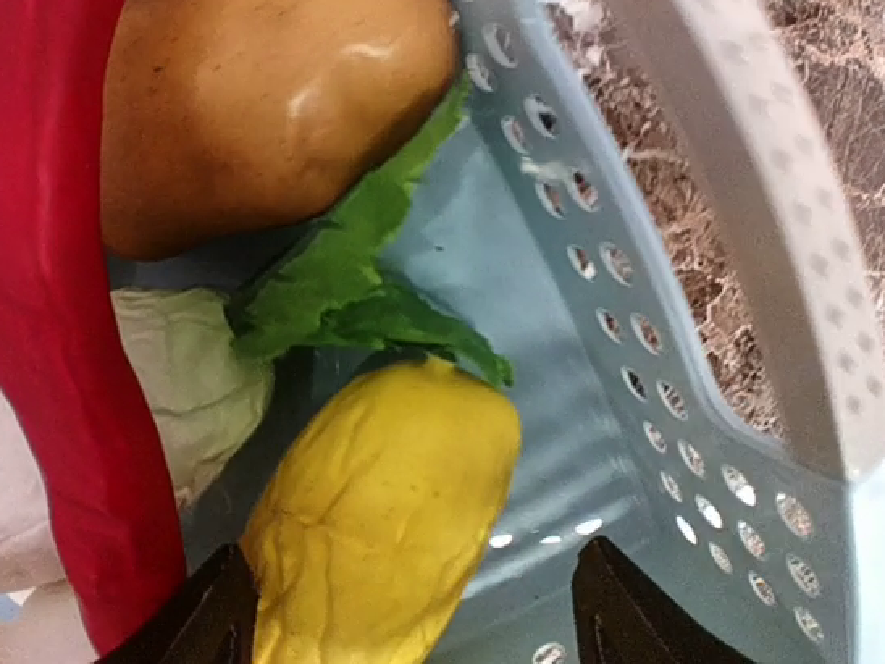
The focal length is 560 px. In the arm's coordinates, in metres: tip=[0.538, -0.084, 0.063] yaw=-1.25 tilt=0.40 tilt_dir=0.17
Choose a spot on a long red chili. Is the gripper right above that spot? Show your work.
Long red chili: at (54, 293)
Spot straight below the gripper: (416, 572)
Gap right in the picture ≈ -0.043 m
Gap up in the picture ≈ 0.054 m
Picture right, in the arm's axes = (cos(yaw), sin(yaw)) = (cos(-1.25), sin(-1.25)) = (0.315, -0.949)
Picture up, in the arm's axes = (-sin(yaw), cos(yaw)) = (0.949, 0.315)
Move = gap right × picture right + gap up × picture up = -0.043 × (0.315, -0.949) + 0.054 × (0.949, 0.315) = (0.038, 0.058) m
Goal = tip + move = (0.538, -0.084) + (0.038, 0.058) = (0.576, -0.026) m
Length of the move = √(0.038² + 0.058²) = 0.069 m
Lined up (within 0.02 m)? 0.069 ≥ 0.02, so no
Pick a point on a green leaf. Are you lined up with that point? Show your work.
Green leaf: at (354, 293)
Spot straight below the gripper: (416, 572)
Gap right in the picture ≈ -0.009 m
Gap up in the picture ≈ 0.052 m
Picture right, in the arm's axes = (cos(yaw), sin(yaw)) = (cos(-1.25), sin(-1.25)) = (0.315, -0.949)
Picture up, in the arm's axes = (-sin(yaw), cos(yaw)) = (0.949, 0.315)
Move = gap right × picture right + gap up × picture up = -0.009 × (0.315, -0.949) + 0.052 × (0.949, 0.315) = (0.047, 0.025) m
Goal = tip + move = (0.538, -0.084) + (0.047, 0.025) = (0.585, -0.059) m
Length of the move = √(0.047² + 0.025²) = 0.053 m
Lined up (within 0.02 m)? 0.053 ≥ 0.02, so no
